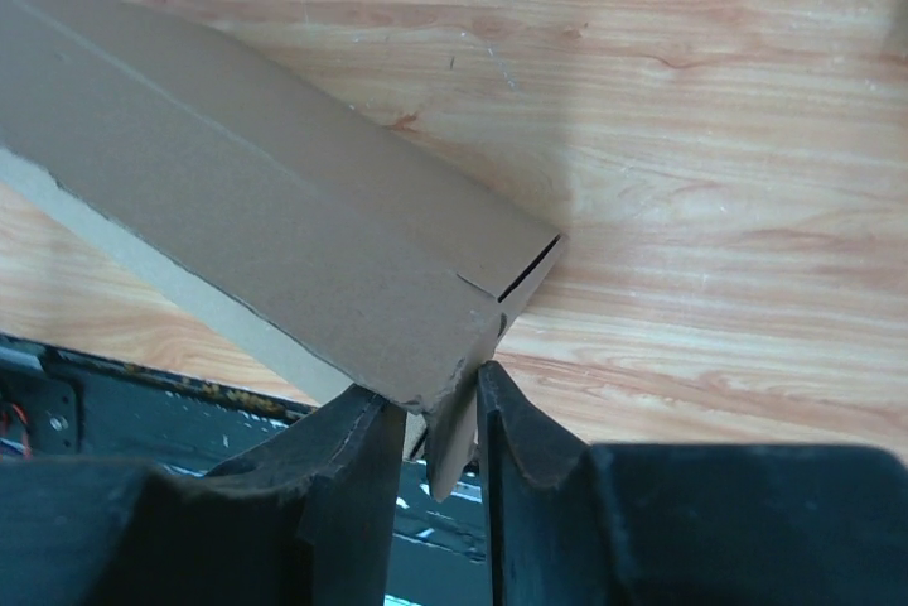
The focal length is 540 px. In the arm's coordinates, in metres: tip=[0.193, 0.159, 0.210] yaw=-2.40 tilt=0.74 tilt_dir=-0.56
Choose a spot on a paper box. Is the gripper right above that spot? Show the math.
Paper box: pixel (247, 213)
Spot straight below the gripper: (439, 365)
Error right in the image ~ -0.060 m
Error up in the image ~ 0.041 m
Image right, in the arm's axes = (cos(yaw), sin(yaw)) = (cos(-2.40), sin(-2.40)) = (-0.737, -0.675)
Image up, in the arm's axes = (-sin(yaw), cos(yaw)) = (0.675, -0.737)
Move = error right * image right + error up * image up = -0.060 * (-0.737, -0.675) + 0.041 * (0.675, -0.737) = (0.072, 0.010) m
Target = tip + move = (0.193, 0.159) + (0.072, 0.010) = (0.265, 0.169) m
Distance to move = sqrt(0.072**2 + 0.010**2) = 0.073 m
Lined up (within 0.02 m)? 0.073 >= 0.02, so no
